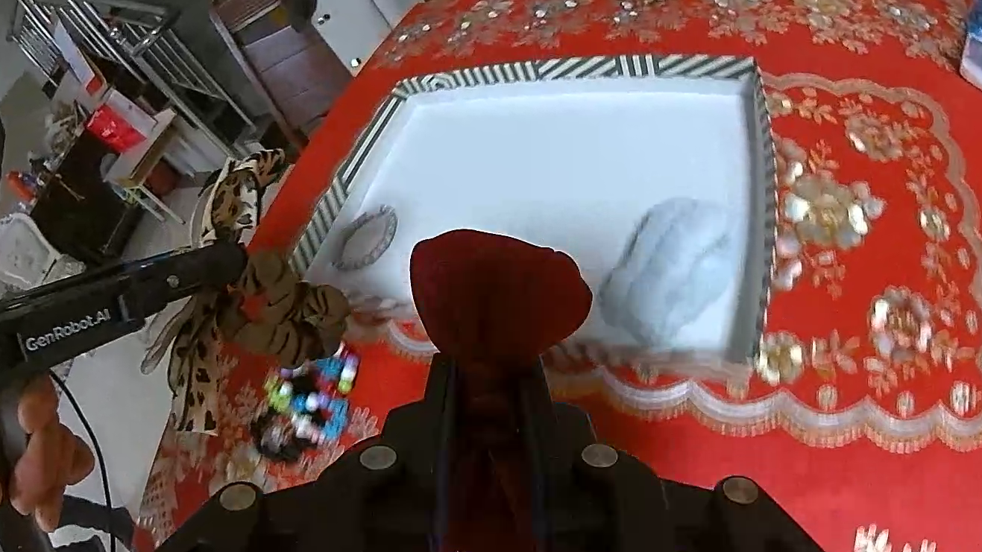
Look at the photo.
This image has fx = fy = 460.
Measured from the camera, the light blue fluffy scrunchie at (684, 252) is 21.1 centimetres away.
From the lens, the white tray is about 33.3 centimetres away.
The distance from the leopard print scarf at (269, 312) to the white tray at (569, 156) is 23.6 centimetres.
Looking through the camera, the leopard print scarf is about 19.4 centimetres away.
